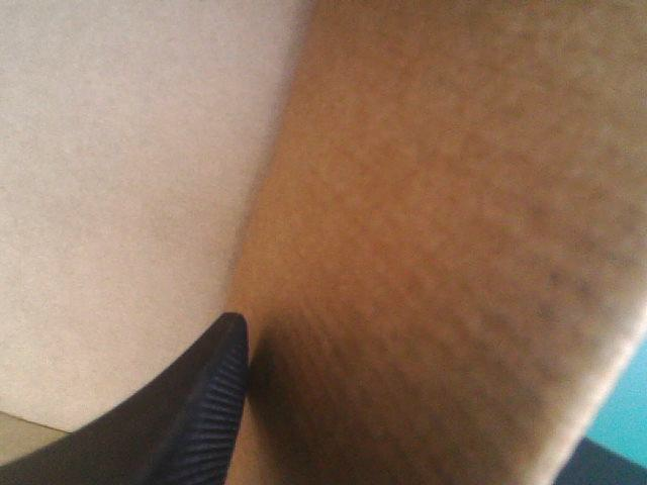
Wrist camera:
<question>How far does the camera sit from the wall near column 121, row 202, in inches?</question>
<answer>6.5 in</answer>
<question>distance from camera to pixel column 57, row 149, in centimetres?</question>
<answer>16.0 cm</answer>
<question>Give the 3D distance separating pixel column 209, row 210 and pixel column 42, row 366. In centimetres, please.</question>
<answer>8.7 cm</answer>
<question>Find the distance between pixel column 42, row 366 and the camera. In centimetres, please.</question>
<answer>18.3 cm</answer>
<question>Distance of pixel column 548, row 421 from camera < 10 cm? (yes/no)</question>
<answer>yes</answer>
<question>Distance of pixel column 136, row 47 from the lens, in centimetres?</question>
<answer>14.8 cm</answer>
